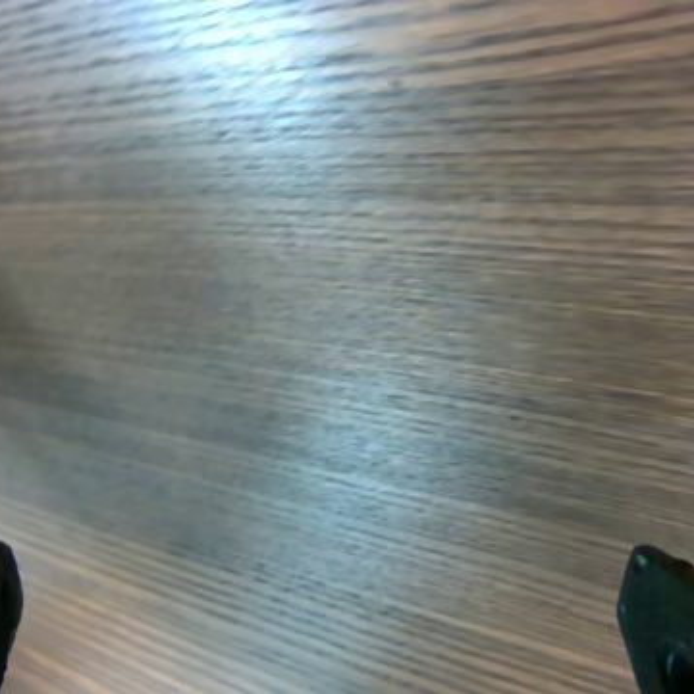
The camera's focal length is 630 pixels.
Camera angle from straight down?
roughly 36°
